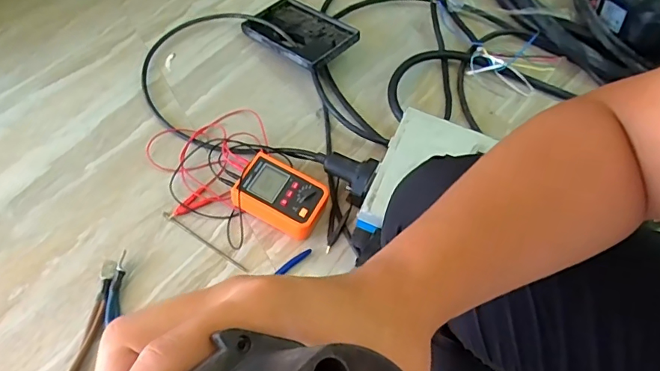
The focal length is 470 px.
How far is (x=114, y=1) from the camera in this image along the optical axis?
1.235 meters

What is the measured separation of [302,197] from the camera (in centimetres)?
86.1

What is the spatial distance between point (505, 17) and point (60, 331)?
122.2 cm

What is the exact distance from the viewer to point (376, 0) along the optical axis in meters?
1.192

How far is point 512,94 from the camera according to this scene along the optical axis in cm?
112.0

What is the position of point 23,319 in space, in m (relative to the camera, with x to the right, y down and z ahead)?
(-0.517, 0.225, 0.788)

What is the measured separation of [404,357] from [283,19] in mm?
1107

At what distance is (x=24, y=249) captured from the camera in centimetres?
85.3

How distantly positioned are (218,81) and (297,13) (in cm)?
28.3

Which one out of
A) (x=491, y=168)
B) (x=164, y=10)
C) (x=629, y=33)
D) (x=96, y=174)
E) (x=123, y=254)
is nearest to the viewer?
(x=491, y=168)

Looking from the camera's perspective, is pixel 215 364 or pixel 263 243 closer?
pixel 215 364

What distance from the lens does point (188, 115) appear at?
1.017m

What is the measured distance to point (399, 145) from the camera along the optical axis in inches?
31.49

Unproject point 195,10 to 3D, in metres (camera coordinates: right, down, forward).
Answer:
(-0.342, -0.445, 1.190)

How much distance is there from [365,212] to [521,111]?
0.574m

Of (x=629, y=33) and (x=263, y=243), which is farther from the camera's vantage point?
(x=629, y=33)

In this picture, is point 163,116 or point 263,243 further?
point 163,116

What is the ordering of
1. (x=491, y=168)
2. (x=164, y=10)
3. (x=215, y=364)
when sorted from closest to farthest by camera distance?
(x=215, y=364) < (x=491, y=168) < (x=164, y=10)

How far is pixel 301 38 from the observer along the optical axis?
1116 millimetres

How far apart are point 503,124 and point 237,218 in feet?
2.134

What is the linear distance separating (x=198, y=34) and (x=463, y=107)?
65.6cm

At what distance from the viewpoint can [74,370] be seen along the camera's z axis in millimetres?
744

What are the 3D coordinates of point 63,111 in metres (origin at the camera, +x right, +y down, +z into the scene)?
(-0.563, -0.156, 0.989)
